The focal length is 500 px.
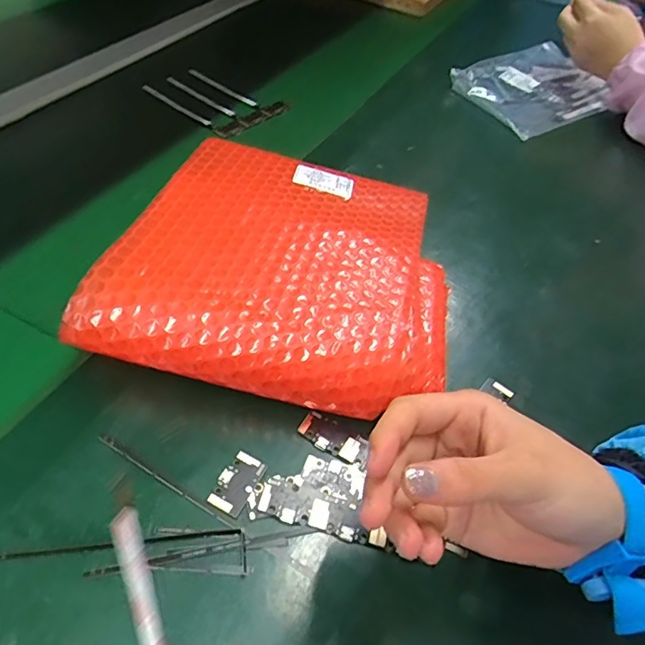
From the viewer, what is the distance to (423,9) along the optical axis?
31.17 inches

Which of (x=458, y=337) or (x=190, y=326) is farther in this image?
(x=458, y=337)

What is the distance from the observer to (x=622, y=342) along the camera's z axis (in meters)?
0.422

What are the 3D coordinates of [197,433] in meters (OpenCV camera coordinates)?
(-0.082, 0.073, 0.329)

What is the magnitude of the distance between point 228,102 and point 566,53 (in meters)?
0.444

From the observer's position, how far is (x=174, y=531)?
0.284 m

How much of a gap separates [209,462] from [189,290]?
0.361 feet

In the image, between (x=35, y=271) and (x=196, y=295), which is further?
(x=35, y=271)

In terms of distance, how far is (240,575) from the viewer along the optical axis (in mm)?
275

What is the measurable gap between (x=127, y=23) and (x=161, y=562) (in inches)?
45.38

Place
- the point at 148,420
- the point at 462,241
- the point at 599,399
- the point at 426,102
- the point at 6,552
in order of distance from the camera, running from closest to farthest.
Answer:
the point at 6,552
the point at 148,420
the point at 599,399
the point at 462,241
the point at 426,102

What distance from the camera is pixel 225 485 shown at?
0.305 meters

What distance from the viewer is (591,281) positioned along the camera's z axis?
1.509 feet

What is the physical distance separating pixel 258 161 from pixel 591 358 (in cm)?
32.5

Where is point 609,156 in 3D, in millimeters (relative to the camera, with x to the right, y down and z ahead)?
(332, -193, 581)

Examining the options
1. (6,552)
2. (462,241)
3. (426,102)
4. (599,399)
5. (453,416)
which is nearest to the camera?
(453,416)

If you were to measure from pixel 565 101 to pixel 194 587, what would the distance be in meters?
0.656

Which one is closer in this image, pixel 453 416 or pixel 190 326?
pixel 453 416

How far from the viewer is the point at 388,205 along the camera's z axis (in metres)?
0.436

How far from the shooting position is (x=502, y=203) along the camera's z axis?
0.522 m

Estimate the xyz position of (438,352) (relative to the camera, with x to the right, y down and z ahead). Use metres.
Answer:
(0.082, 0.021, 0.355)

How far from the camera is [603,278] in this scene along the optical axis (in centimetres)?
46.1

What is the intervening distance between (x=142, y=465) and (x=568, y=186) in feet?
1.710
